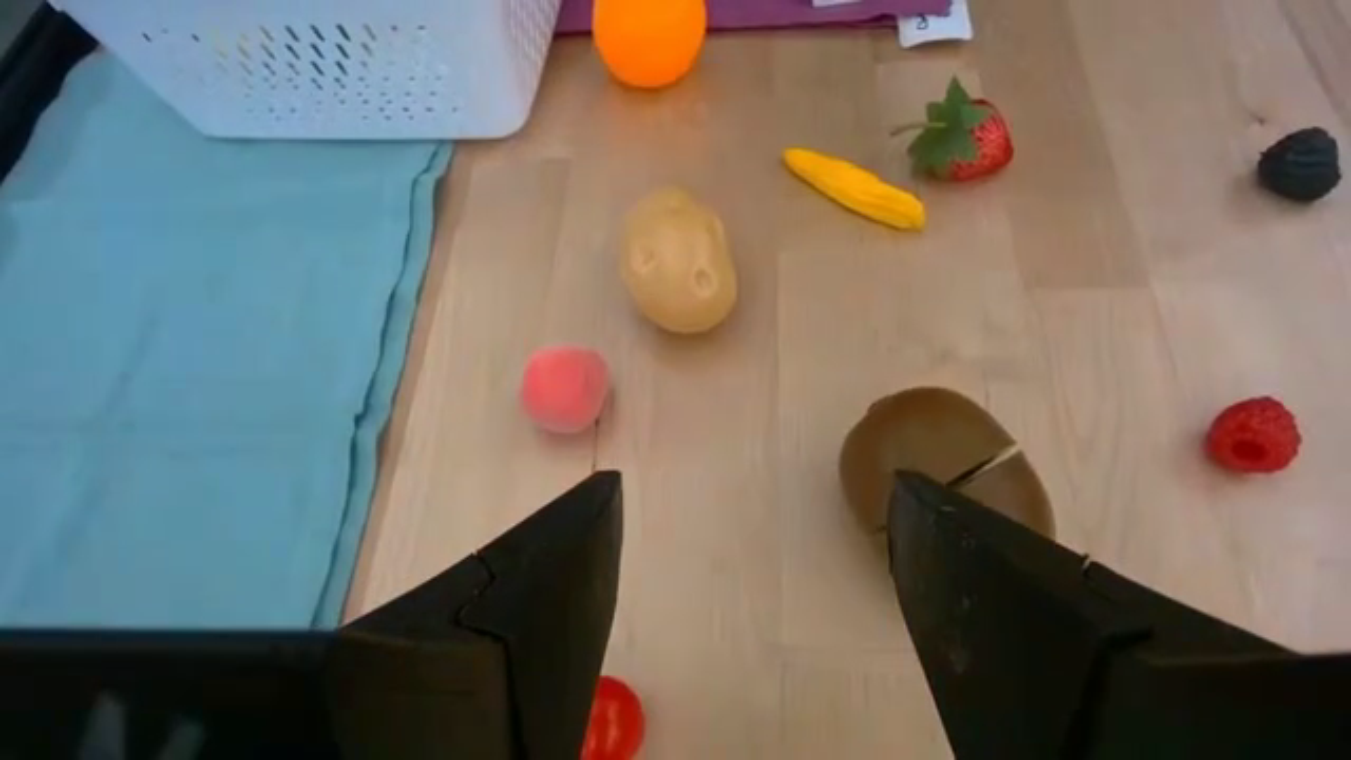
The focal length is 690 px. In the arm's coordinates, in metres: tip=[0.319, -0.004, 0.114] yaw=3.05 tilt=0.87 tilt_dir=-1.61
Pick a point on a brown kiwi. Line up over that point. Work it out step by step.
Brown kiwi: pixel (925, 431)
Going straight down, the gripper lands at: (741, 638)
Gap right in the image ≈ 0.053 m
Gap up in the image ≈ 0.047 m
Image right, in the arm's axes = (cos(yaw), sin(yaw)) = (cos(3.05), sin(3.05)) = (-0.996, 0.091)
Image up, in the arm's axes = (-sin(yaw), cos(yaw)) = (-0.091, -0.996)
Move = gap right · image right + gap up · image up = 0.053 · (-0.996, 0.091) + 0.047 · (-0.091, -0.996) = (-0.057, -0.042) m
Target = tip + move = (0.319, -0.004) + (-0.057, -0.042) = (0.262, -0.046) m
Distance to move = √((-0.057)² + (-0.042)²) = 0.071 m
Lined up already (within 0.02 m)? 0.071 ≥ 0.02, so no
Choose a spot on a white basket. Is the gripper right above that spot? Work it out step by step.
White basket: pixel (283, 70)
Going straight down, the gripper lands at: (741, 638)
Gap right in the image ≈ -0.183 m
Gap up in the image ≈ 0.218 m
Image right, in the arm's axes = (cos(yaw), sin(yaw)) = (cos(3.05), sin(3.05)) = (-0.996, 0.091)
Image up, in the arm's axes = (-sin(yaw), cos(yaw)) = (-0.091, -0.996)
Move = gap right · image right + gap up · image up = -0.183 · (-0.996, 0.091) + 0.218 · (-0.091, -0.996) = (0.162, -0.234) m
Target = tip + move = (0.319, -0.004) + (0.162, -0.234) = (0.481, -0.238) m
Distance to move = √(0.162² + (-0.234)²) = 0.285 m
Lined up (within 0.02 m)? 0.285 ≥ 0.02, so no
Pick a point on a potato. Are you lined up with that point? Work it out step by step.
Potato: pixel (678, 271)
Going straight down, the gripper lands at: (741, 638)
Gap right in the image ≈ -0.018 m
Gap up in the image ≈ 0.117 m
Image right, in the arm's axes = (cos(yaw), sin(yaw)) = (cos(3.05), sin(3.05)) = (-0.996, 0.091)
Image up, in the arm's axes = (-sin(yaw), cos(yaw)) = (-0.091, -0.996)
Move = gap right · image right + gap up · image up = -0.018 · (-0.996, 0.091) + 0.117 · (-0.091, -0.996) = (0.007, -0.118) m
Target = tip + move = (0.319, -0.004) + (0.007, -0.118) = (0.326, -0.122) m
Distance to move = √(0.007² + (-0.118)²) = 0.118 m
Lined up (within 0.02 m)? 0.118 ≥ 0.02, so no
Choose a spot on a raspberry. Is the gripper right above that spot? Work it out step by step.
Raspberry: pixel (1254, 440)
Going straight down, the gripper lands at: (741, 638)
Gap right in the image ≈ 0.163 m
Gap up in the image ≈ 0.054 m
Image right, in the arm's axes = (cos(yaw), sin(yaw)) = (cos(3.05), sin(3.05)) = (-0.996, 0.091)
Image up, in the arm's axes = (-sin(yaw), cos(yaw)) = (-0.091, -0.996)
Move = gap right · image right + gap up · image up = 0.163 · (-0.996, 0.091) + 0.054 · (-0.091, -0.996) = (-0.167, -0.039) m
Target = tip + move = (0.319, -0.004) + (-0.167, -0.039) = (0.152, -0.043) m
Distance to move = √((-0.167)² + (-0.039)²) = 0.171 m
Lined up (within 0.02 m)? 0.171 ≥ 0.02, so no
